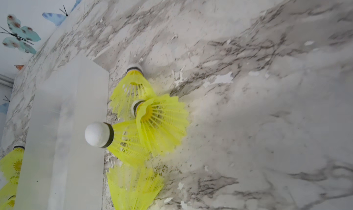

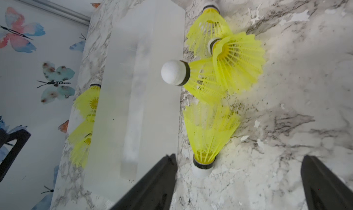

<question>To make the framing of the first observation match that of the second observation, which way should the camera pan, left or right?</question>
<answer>left</answer>
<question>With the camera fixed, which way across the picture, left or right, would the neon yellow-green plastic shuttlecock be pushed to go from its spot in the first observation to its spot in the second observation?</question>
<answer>right</answer>
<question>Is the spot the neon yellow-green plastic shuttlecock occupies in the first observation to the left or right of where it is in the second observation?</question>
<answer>left</answer>
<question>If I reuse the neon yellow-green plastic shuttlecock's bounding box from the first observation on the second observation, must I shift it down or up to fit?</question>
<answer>up</answer>
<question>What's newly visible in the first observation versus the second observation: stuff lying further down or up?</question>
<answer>up</answer>
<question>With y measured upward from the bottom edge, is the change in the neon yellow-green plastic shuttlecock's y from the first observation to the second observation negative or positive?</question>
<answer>positive</answer>
